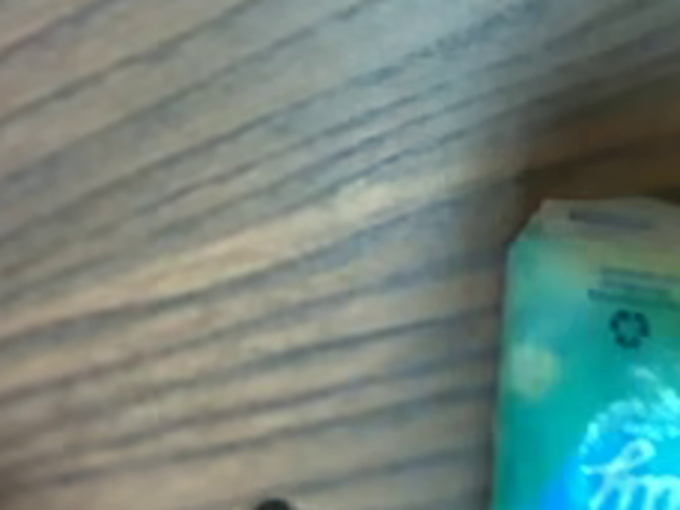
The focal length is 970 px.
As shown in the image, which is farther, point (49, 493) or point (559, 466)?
point (49, 493)

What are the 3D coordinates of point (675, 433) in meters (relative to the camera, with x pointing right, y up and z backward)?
(0.039, -0.021, -0.109)

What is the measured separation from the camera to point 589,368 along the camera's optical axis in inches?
4.42

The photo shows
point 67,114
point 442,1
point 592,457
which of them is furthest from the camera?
point 67,114

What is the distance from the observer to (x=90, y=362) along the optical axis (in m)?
0.172

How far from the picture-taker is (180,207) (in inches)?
6.29

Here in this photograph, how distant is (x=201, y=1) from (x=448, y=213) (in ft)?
0.161

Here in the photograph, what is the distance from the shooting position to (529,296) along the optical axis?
117 mm

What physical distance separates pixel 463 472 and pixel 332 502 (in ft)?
0.076

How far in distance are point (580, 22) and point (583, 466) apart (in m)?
0.063

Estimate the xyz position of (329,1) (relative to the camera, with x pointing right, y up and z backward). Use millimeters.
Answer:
(-1, 38, -145)

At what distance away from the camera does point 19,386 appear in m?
0.177

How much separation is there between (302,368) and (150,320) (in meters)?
0.026

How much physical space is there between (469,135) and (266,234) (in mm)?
36

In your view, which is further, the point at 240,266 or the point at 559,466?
the point at 240,266

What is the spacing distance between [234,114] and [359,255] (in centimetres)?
2.9

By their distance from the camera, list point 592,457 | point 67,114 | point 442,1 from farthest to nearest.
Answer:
point 67,114 > point 442,1 > point 592,457

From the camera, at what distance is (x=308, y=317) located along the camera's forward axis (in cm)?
15.8

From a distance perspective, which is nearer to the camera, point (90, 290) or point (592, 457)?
point (592, 457)

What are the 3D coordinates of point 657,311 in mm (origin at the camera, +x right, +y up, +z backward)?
(37, -7, -109)

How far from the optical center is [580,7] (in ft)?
0.439

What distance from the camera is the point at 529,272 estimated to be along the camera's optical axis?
0.117 metres

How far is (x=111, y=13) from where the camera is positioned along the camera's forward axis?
155 millimetres
